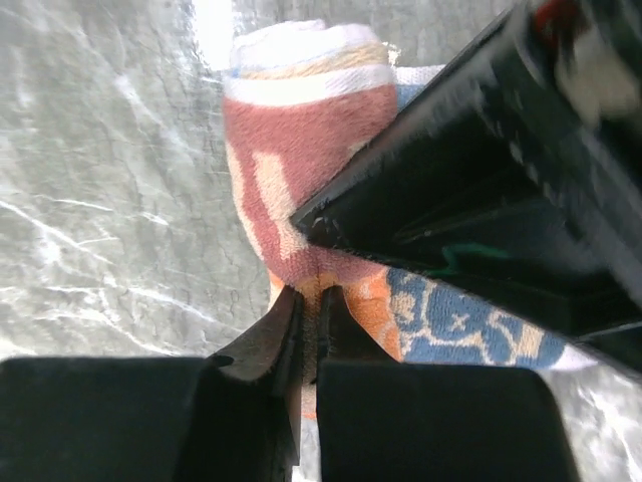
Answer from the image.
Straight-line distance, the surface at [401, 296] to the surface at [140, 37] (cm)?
~14.2 centimetres
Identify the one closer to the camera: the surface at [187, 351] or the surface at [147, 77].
the surface at [147, 77]
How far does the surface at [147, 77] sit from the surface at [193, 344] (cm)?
~11.9 centimetres
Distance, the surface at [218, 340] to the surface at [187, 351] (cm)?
~1.7 centimetres
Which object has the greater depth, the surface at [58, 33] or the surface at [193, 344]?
the surface at [193, 344]
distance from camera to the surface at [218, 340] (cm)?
~18.7 centimetres
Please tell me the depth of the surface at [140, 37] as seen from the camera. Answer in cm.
~14.3 centimetres
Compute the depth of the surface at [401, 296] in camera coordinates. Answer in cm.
~16.7 centimetres
